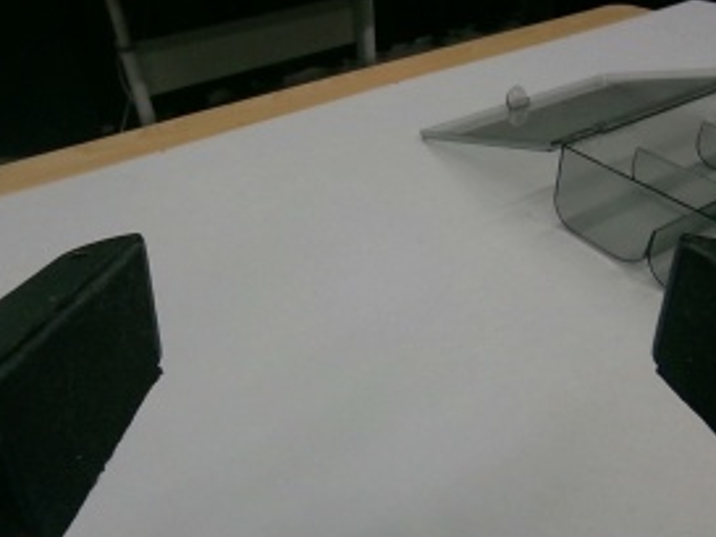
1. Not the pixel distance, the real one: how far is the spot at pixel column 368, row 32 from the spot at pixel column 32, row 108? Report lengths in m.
1.07 m
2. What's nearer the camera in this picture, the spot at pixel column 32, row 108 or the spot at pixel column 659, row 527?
The spot at pixel column 659, row 527
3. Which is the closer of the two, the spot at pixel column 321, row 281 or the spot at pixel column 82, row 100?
The spot at pixel column 321, row 281
